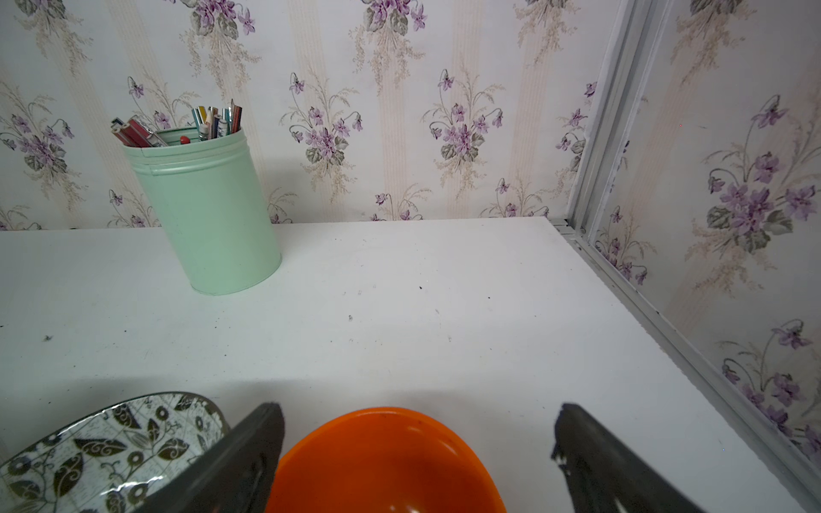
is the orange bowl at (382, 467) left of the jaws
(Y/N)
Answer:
Y
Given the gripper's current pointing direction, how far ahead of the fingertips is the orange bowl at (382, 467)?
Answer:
Close to 30 millimetres.
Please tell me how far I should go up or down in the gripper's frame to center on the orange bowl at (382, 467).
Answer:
The gripper should go 79 millimetres down.
